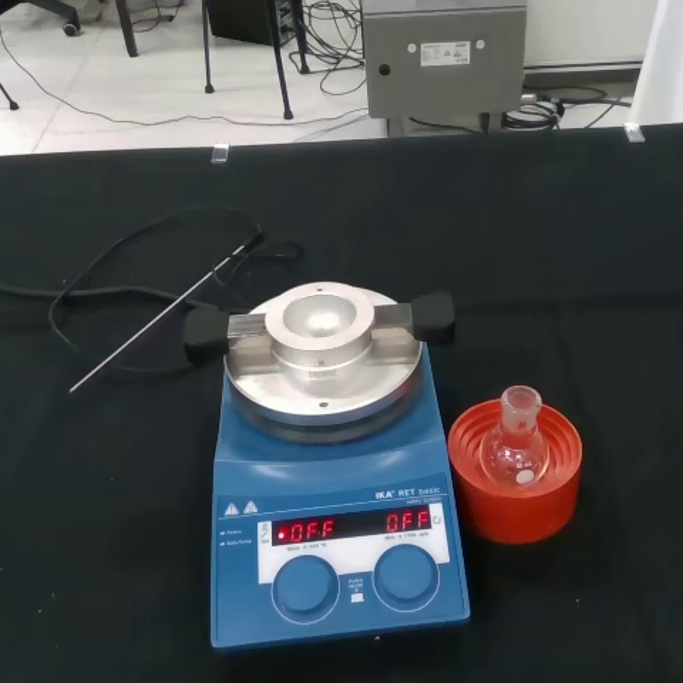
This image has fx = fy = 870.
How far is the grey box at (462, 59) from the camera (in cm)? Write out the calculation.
Physical span: about 41.8 cm
Edges: (366, 59), (524, 59)
Apparent span = 524 - 366 = 158 px
Depth = focal length * physical span / apparent span = 870 * 41.8 / 158 = 230.2 cm
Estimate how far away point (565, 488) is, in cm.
58.7
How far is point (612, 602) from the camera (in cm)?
56.7
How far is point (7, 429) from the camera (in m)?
0.702
